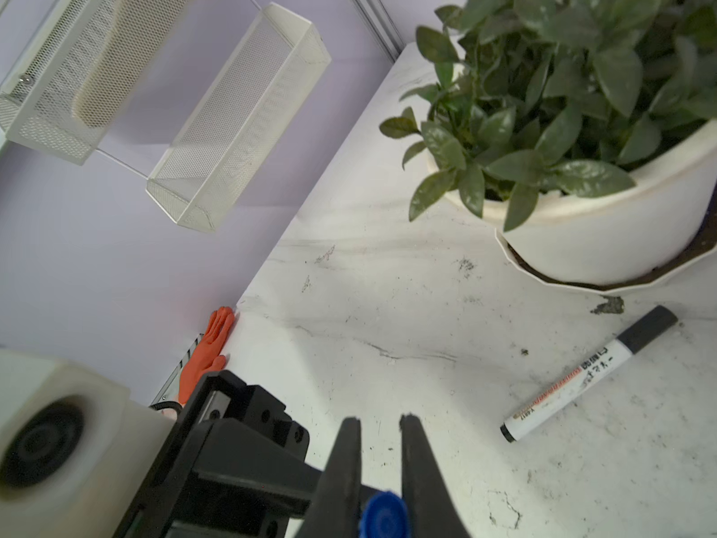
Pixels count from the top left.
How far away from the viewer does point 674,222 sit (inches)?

Approx. 6.2 in.

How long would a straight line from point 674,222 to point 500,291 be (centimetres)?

Approx. 13.6 cm.

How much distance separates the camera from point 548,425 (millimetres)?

Approx. 216 mm.

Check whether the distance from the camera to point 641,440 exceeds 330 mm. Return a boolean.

False

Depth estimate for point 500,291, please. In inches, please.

Approx. 11.0 in.

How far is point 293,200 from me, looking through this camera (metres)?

Approx. 0.665 m.

